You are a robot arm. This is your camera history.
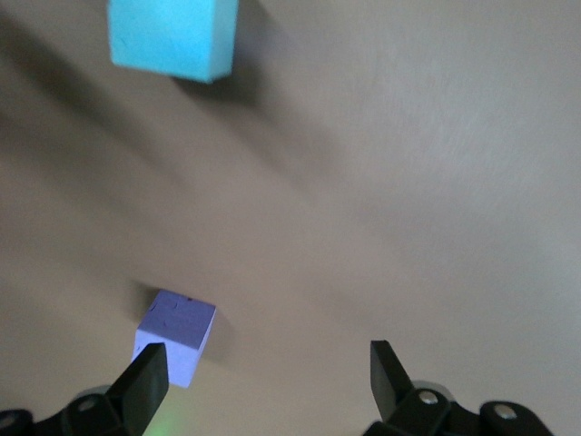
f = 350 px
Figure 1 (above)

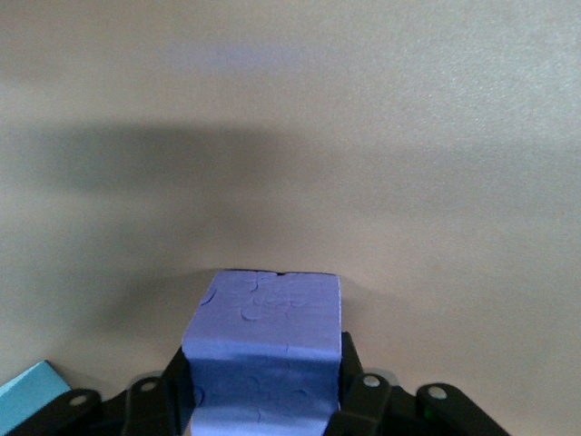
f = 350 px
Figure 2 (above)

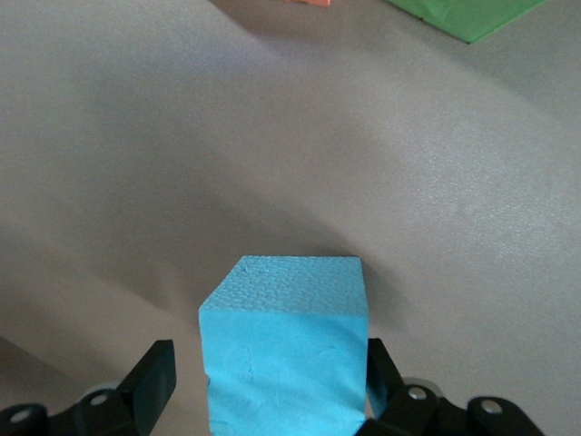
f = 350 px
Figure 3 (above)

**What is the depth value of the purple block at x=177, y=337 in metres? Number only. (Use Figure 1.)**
0.320

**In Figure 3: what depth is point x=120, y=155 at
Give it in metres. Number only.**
0.175

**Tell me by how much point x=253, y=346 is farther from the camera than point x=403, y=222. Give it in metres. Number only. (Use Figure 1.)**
0.086

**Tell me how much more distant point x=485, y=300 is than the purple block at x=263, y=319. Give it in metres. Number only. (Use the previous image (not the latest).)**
0.038

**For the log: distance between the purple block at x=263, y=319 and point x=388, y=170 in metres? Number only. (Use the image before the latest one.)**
0.085

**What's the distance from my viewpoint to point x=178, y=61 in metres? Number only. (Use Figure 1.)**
0.199

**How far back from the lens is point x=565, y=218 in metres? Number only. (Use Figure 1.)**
0.291

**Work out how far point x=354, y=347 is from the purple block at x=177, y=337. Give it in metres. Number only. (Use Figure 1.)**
0.185

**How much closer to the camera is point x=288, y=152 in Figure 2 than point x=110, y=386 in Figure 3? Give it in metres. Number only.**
0.033

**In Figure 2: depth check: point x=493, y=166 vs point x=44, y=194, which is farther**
point x=44, y=194

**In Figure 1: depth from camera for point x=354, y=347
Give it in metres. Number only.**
0.380

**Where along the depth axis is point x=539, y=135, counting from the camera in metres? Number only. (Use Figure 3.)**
0.147

